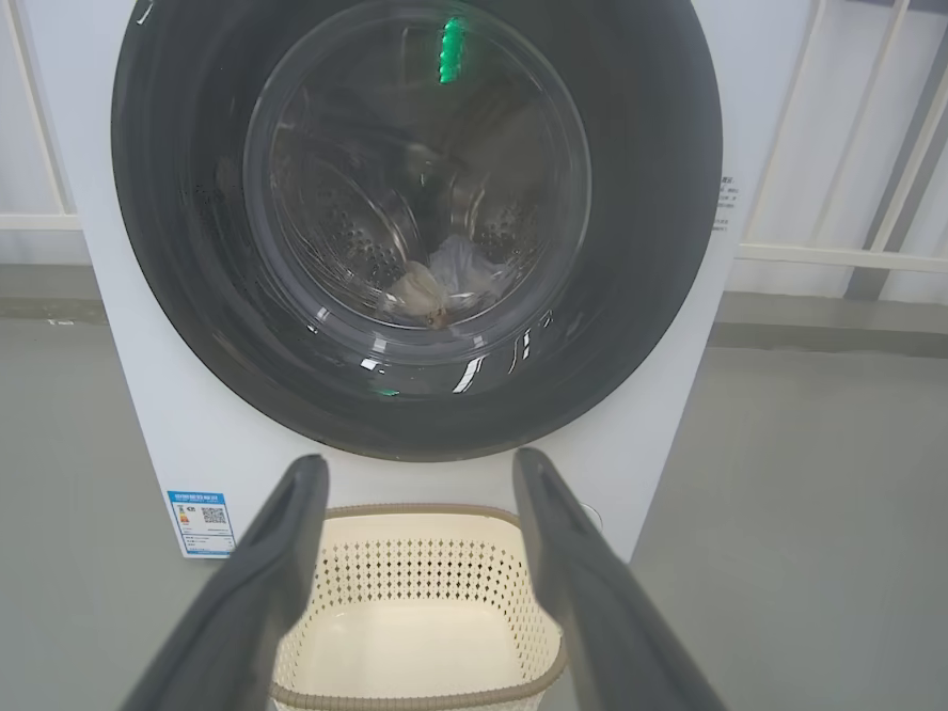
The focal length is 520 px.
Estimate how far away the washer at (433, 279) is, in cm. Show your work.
Physical size ≈ 57.0 cm
Endpoints: (98, 279), (724, 279)
Size in the image = 724 - 98 = 626 px
Distance = focal length * physical size / size in the image = 520 * 57.0 / 626 = 47.3 cm
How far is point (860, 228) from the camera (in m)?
1.33
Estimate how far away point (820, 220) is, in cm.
129.9
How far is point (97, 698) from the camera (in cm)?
50.0
